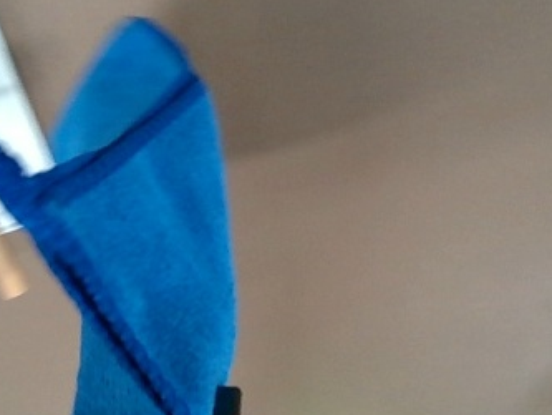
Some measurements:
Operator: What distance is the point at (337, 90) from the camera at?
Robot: About 20.2 inches
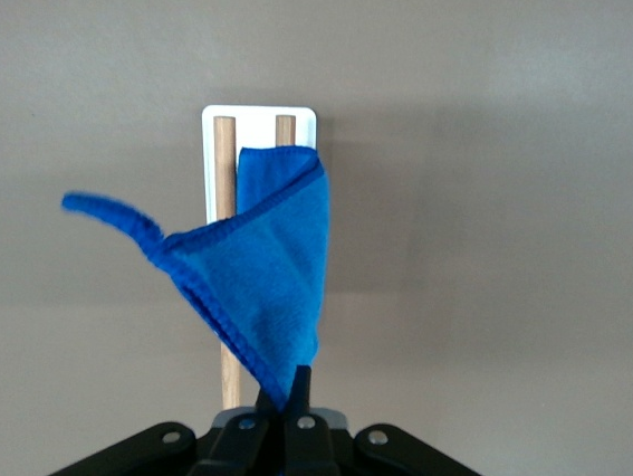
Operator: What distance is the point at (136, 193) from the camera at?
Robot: About 16.8 inches
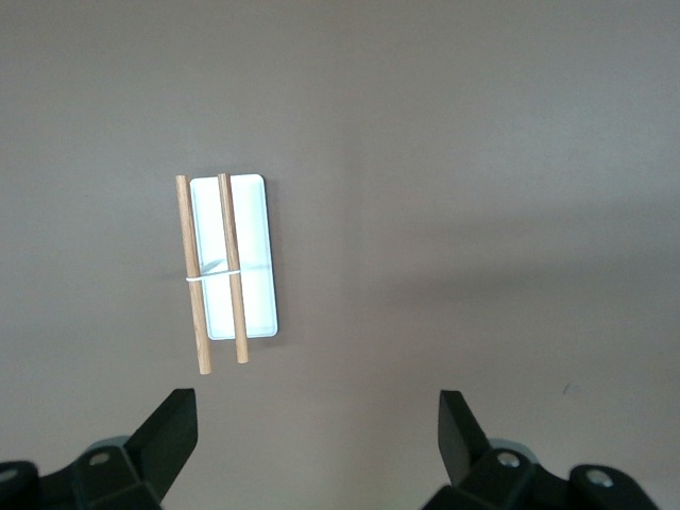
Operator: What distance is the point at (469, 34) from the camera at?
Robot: About 22.7 inches
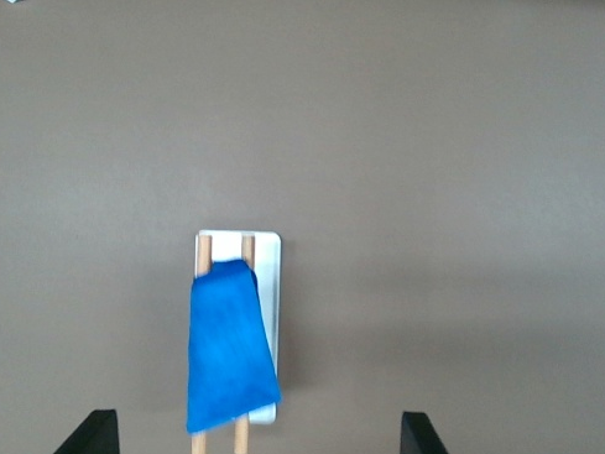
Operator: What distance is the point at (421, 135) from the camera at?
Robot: About 24.4 inches
